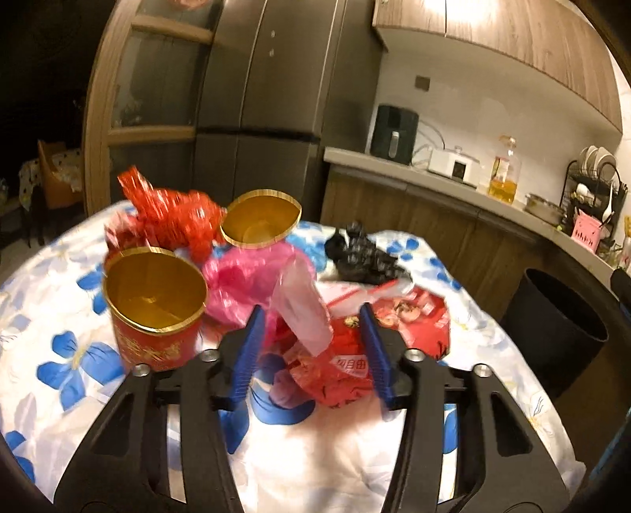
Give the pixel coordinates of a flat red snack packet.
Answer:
(418, 320)

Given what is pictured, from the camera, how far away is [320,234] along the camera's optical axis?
458 mm

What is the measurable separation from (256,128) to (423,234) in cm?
77.9

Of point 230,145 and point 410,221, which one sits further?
point 230,145

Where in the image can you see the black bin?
(552,324)

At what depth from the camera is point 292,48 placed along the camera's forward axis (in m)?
0.68

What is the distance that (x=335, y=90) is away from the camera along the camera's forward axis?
0.79 m

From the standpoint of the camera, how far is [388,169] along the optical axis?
81.6 cm

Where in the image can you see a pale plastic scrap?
[300,308]

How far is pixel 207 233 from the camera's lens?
180 mm

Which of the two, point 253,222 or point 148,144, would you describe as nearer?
point 253,222

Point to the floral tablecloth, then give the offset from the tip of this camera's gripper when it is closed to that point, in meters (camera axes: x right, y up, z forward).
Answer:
(355, 454), offset (0.029, -0.103, -0.012)

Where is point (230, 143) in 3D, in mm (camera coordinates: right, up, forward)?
(-367, 484, 956)

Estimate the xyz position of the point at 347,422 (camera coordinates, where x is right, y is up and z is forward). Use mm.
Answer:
(25, -123, 141)

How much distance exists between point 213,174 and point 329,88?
675 millimetres

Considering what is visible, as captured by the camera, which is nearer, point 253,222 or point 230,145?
point 253,222

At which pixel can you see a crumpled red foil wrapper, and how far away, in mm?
(170, 221), 184 mm

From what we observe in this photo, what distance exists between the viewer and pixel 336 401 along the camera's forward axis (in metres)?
0.12

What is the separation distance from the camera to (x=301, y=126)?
789 mm

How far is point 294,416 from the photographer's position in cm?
14.0

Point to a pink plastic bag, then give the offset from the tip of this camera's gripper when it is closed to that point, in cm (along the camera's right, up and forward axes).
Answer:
[245, 276], offset (-5.0, 1.6, 4.3)

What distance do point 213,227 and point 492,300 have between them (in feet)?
3.36

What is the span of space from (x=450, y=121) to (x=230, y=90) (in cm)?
117.1
